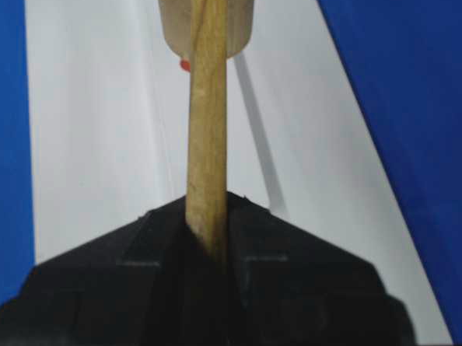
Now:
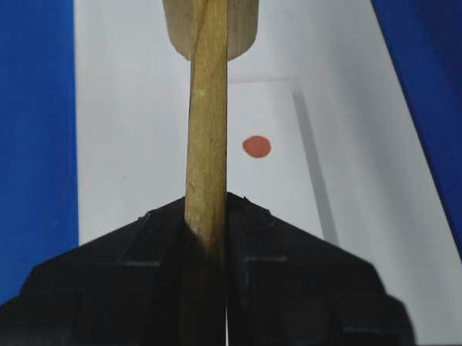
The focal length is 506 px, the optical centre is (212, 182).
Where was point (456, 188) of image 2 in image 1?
[345, 33]
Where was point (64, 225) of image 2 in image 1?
[16, 66]
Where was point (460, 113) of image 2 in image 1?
out of view
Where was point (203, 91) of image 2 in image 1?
moved
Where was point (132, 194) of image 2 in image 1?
[74, 41]
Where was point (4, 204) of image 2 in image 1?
out of view
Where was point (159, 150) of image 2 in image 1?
[97, 10]
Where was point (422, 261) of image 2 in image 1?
[318, 83]
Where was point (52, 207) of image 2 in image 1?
[5, 54]
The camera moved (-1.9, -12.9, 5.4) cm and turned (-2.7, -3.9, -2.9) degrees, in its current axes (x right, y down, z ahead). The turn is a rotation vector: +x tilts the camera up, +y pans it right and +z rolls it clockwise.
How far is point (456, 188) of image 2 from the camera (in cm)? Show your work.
Match in image 1: (345, 33)
Lens distortion: small
Corrected for the turn = (345, 33) rotated by (2.7, 3.9, 2.9) degrees = (393, 11)
Parallax in y = 11 - 188 = -177 px
Pixels from centre = 11 - 182 = -171 px
Depth = (focal length * move down - pixels from centre * move ahead) / parallax = (506 * (-12.9) - (-171) * 5.4) / (-177) = (-6527.4 - (-923.4)) / (-177) = -5604 / (-177) = 31.7 cm
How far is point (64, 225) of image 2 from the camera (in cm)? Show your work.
Match in image 1: (16, 66)
Lens distortion: small
Corrected for the turn = (16, 66) rotated by (2.7, 3.9, 2.9) degrees = (59, 35)
Parallax in y = 35 - 225 = -190 px
Pixels from centre = 35 - 182 = -147 px
Depth = (focal length * move down - pixels from centre * move ahead) / parallax = (506 * (-12.9) - (-147) * 5.4) / (-190) = (-6527.4 - (-793.8)) / (-190) = -5733.6 / (-190) = 30.2 cm
